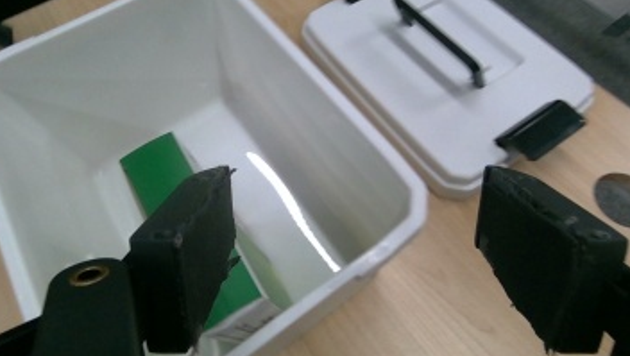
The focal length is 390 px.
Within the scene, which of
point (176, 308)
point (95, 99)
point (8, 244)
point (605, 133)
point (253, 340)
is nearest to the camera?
point (176, 308)

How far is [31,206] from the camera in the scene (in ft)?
0.718

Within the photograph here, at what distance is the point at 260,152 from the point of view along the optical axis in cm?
34.2

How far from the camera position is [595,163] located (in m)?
0.324

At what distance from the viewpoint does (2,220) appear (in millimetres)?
190

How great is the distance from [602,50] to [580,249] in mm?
1482

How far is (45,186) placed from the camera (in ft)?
0.829

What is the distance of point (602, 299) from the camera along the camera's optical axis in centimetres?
6.7

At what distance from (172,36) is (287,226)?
0.556 feet

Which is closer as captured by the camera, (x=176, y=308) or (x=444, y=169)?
(x=176, y=308)

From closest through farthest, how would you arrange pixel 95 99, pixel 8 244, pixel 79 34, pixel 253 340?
pixel 253 340 → pixel 8 244 → pixel 79 34 → pixel 95 99

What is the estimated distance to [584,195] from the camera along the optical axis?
31.2 cm

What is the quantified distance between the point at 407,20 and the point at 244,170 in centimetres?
20.9

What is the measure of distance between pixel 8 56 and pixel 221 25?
136mm

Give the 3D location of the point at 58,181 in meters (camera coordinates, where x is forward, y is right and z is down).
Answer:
(0.276, -0.180, 0.002)

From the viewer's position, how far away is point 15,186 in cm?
21.5

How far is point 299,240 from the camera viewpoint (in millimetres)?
306

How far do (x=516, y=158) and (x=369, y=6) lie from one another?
0.670 ft

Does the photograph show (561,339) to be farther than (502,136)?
No

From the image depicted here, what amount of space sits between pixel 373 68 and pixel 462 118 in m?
0.091

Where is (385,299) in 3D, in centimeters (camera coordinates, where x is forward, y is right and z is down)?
(28.5, 5.2, 8.9)

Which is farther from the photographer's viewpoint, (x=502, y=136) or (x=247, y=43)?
(x=502, y=136)

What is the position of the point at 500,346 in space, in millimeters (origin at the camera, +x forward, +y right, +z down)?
(267, 128, 117)
